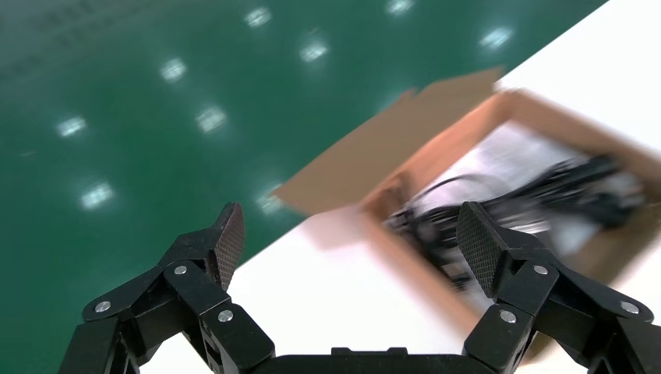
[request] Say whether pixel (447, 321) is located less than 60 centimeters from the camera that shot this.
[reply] Yes
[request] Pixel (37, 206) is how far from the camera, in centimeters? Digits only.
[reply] 51.2
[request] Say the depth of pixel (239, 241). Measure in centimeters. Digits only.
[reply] 15.1
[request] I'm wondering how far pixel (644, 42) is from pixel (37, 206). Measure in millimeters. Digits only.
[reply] 895
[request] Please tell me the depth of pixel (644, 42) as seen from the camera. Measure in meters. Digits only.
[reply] 0.450
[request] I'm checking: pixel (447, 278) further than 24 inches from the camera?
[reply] No
